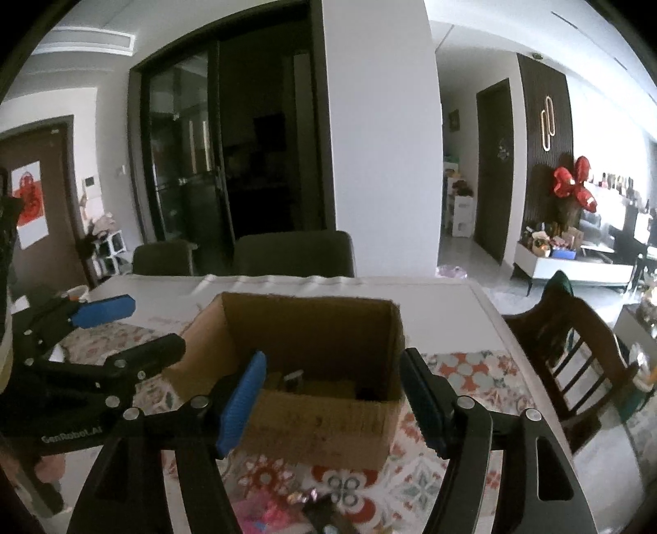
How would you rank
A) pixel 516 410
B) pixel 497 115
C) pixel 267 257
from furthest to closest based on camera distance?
pixel 497 115 → pixel 267 257 → pixel 516 410

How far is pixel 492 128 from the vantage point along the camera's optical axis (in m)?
2.15

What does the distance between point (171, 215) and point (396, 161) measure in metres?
1.64

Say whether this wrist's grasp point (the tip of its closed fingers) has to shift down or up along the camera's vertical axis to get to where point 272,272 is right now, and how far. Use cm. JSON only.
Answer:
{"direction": "up", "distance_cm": 6.7}

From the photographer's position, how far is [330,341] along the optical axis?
1.062 feet

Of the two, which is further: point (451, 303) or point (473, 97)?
point (473, 97)

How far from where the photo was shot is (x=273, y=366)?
368mm

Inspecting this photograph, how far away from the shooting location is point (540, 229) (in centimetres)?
176.1

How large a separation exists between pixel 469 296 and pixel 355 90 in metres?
1.15

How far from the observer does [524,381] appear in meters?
0.30

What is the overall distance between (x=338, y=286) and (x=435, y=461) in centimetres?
47.3

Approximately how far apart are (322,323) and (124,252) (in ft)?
7.24

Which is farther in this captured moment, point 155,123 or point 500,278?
point 500,278

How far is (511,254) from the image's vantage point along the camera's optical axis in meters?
2.15

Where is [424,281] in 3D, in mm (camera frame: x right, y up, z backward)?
(240, 2, -631)

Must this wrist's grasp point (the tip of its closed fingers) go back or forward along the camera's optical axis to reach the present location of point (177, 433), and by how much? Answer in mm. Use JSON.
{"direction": "back", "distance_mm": 70}

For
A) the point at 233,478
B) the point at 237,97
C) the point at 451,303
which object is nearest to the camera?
the point at 233,478

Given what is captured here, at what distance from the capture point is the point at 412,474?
0.22 m

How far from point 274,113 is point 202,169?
0.61 metres

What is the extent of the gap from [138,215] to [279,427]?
208.3 centimetres

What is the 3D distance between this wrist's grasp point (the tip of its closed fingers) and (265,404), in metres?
0.10

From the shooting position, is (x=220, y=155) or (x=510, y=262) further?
(x=510, y=262)

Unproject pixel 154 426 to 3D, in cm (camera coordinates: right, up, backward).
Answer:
(-6.2, -5.0, -6.1)

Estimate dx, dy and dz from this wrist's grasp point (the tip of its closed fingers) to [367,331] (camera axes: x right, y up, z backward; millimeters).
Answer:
(42, -23, -177)

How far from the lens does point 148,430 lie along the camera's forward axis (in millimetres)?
59

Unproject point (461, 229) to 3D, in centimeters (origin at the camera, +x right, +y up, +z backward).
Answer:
(179.6, 74.6, -314.6)

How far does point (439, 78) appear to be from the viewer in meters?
2.42
